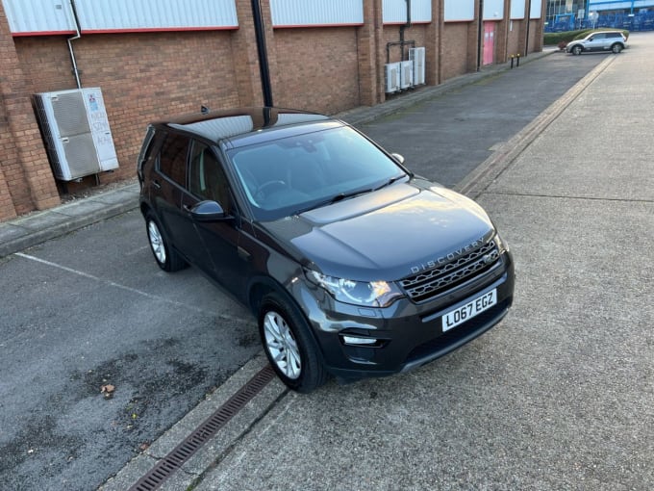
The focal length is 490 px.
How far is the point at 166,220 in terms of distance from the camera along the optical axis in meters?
5.25

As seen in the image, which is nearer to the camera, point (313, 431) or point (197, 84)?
point (313, 431)

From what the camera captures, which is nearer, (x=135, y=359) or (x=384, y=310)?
(x=384, y=310)

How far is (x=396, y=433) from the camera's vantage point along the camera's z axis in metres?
3.13

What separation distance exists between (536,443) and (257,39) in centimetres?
1164

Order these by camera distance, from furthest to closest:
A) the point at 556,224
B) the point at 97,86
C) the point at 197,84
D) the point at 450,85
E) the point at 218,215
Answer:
1. the point at 450,85
2. the point at 197,84
3. the point at 97,86
4. the point at 556,224
5. the point at 218,215

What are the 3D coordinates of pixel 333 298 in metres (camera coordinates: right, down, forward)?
(0.04, 0.33, 3.06)

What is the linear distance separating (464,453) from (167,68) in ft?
32.8

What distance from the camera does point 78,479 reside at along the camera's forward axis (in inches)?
119

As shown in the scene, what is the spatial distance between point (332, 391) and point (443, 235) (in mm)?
1369

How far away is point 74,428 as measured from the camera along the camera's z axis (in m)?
3.47

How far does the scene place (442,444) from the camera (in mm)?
3010

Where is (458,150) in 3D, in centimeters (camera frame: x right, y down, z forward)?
(279, -201, 1051)

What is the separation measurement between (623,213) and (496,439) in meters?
4.54

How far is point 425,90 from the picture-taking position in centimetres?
2066

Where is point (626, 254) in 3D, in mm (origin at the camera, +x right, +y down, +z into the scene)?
(3118, 95, 5148)

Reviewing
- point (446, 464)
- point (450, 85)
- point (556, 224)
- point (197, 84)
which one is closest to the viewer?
point (446, 464)

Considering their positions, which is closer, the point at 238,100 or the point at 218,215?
the point at 218,215

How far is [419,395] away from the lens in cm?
344

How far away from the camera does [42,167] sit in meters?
8.19

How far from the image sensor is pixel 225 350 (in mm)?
4207

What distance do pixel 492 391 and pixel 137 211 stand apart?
6.77m

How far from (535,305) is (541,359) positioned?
0.83 meters
